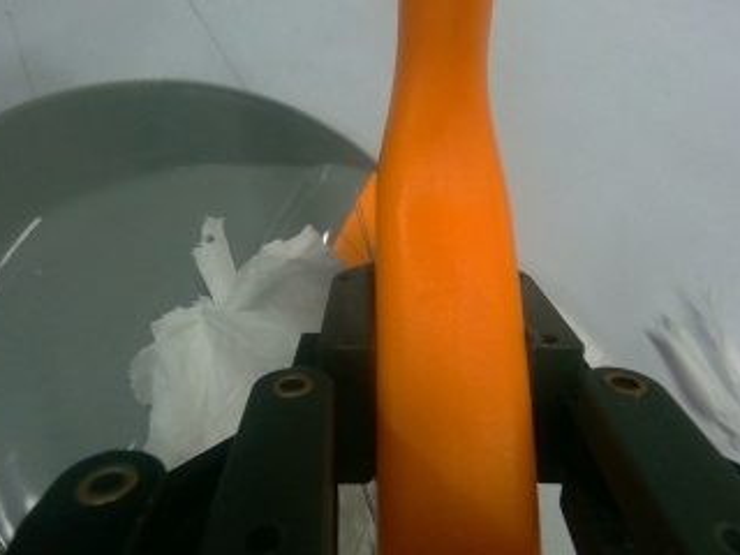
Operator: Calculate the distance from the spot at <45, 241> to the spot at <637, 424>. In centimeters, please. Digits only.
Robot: 22
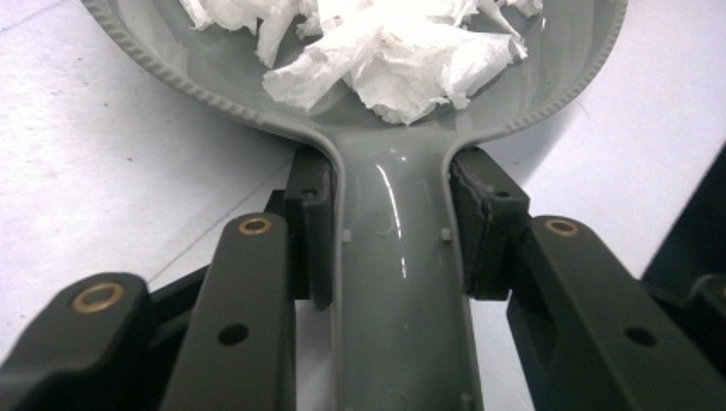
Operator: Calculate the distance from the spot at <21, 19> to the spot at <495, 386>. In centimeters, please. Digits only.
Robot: 18
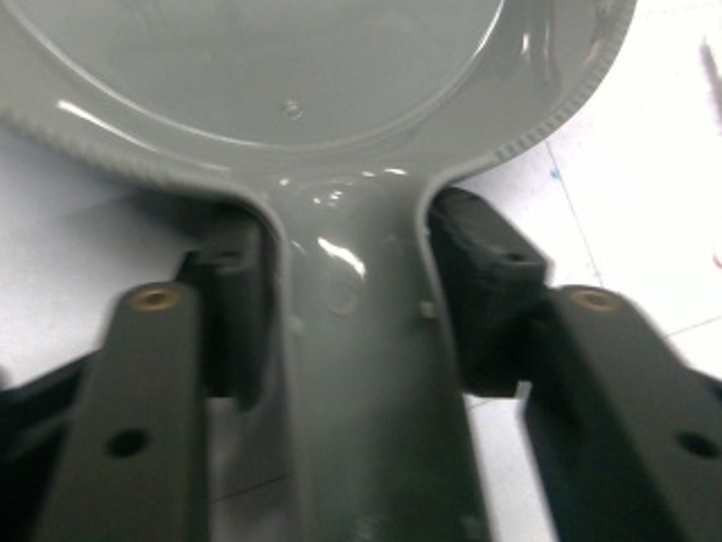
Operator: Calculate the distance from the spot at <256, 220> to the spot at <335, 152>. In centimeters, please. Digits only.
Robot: 3
